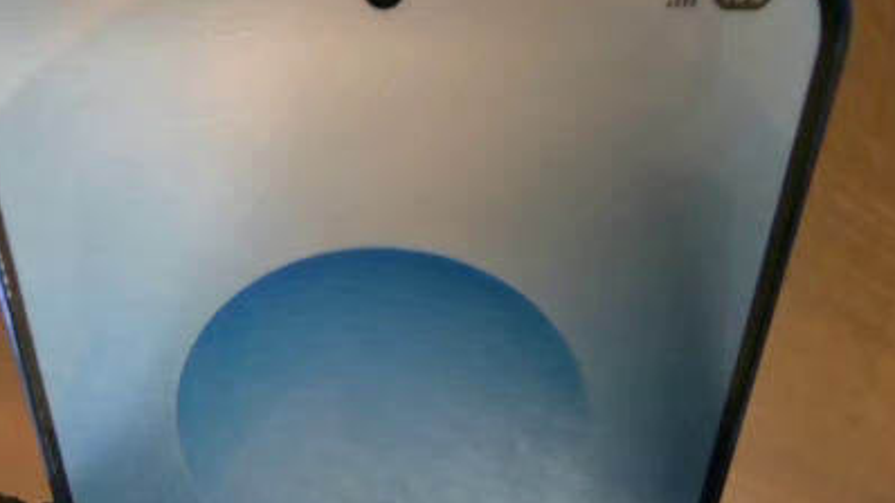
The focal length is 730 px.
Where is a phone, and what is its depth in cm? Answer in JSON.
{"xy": [392, 156], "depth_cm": 6.2}
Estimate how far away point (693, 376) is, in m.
0.072
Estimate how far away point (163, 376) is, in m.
0.073
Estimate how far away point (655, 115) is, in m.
0.060
